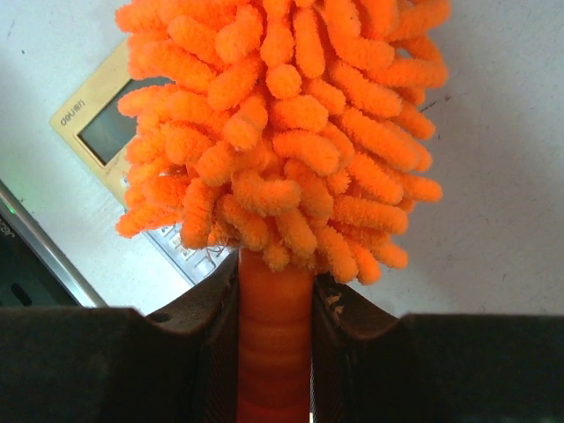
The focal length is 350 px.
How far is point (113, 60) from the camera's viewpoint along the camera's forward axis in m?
0.182

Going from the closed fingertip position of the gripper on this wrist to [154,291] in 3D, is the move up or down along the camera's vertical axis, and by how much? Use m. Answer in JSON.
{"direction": "down", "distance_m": 0.028}

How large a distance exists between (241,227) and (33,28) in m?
0.198

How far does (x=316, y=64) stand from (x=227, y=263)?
0.249 ft

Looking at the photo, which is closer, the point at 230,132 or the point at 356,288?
the point at 230,132

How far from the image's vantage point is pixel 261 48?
0.087 metres

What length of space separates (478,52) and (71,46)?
221 millimetres

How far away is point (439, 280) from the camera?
0.192 metres

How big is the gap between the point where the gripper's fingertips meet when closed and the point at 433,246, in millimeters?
94

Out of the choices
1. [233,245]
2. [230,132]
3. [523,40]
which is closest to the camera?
[230,132]

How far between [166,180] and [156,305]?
13.8cm

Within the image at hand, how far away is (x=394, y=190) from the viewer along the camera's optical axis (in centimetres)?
9.6

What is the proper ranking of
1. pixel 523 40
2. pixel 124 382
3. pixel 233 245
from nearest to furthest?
1. pixel 124 382
2. pixel 233 245
3. pixel 523 40

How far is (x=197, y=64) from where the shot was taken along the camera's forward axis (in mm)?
87

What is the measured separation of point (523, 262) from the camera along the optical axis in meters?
0.187

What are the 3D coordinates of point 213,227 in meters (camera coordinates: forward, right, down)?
(0.097, -0.019, 0.003)

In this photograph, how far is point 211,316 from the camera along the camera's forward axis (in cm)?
7.9

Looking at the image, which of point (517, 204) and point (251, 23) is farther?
point (517, 204)

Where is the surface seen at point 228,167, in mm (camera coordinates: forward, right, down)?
(84, -13, -11)

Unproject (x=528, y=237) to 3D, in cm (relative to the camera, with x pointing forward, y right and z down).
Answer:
(18.6, 13.3, 1.2)

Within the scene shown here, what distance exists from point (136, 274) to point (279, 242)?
0.139 meters

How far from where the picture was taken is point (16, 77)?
0.657 ft

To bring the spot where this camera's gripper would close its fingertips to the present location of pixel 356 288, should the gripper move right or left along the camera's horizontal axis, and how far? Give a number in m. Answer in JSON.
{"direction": "right", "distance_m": 0.044}

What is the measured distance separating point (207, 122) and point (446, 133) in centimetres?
14.4

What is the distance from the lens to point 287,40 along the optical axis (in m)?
0.086

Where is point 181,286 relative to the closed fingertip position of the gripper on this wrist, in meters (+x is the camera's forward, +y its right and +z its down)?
(0.054, -0.056, 0.025)

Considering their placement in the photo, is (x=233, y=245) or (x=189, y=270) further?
(x=189, y=270)
